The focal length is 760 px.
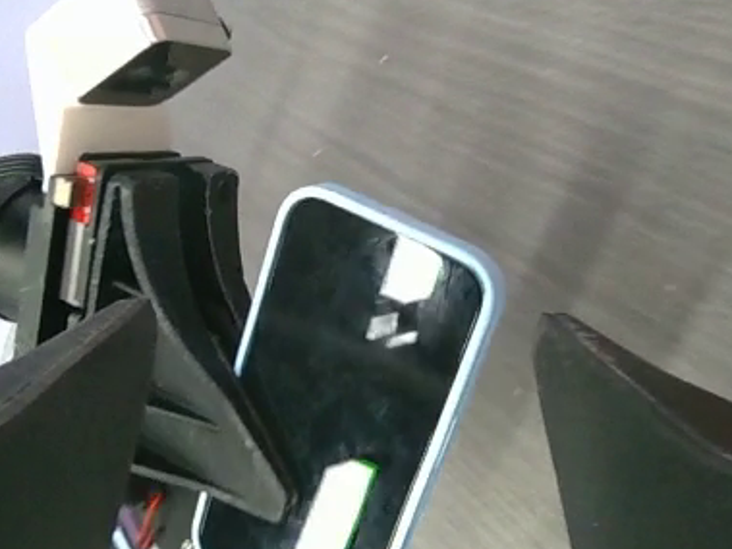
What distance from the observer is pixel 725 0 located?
0.30 m

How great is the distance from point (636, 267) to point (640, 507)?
0.770ft

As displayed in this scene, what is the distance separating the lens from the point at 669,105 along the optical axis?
1.030ft

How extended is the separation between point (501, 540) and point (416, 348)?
0.17 m

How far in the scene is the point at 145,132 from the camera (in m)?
0.27

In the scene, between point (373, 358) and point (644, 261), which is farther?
point (644, 261)

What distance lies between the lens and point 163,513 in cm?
53.5

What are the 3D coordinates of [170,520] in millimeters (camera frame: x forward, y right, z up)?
(530, -136, -170)

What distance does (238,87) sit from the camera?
1.782 ft

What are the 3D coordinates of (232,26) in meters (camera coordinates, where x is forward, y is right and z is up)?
(0.560, -0.101, 0.187)

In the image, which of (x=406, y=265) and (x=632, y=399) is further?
(x=406, y=265)

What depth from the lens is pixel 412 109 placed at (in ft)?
1.37

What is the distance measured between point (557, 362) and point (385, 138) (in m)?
0.31

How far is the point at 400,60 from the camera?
0.43 metres

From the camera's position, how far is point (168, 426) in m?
0.26

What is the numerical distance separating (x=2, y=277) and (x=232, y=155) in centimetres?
28.8

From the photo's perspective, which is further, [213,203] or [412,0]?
[412,0]

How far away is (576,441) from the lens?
0.411 feet

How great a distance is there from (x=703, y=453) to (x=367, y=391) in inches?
6.21

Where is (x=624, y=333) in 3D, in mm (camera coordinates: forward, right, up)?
(318, 108, -24)

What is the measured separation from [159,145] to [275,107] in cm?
24.6

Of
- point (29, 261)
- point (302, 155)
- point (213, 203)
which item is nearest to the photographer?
point (29, 261)

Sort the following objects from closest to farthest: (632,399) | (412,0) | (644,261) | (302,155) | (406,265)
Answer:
1. (632,399)
2. (406,265)
3. (644,261)
4. (412,0)
5. (302,155)
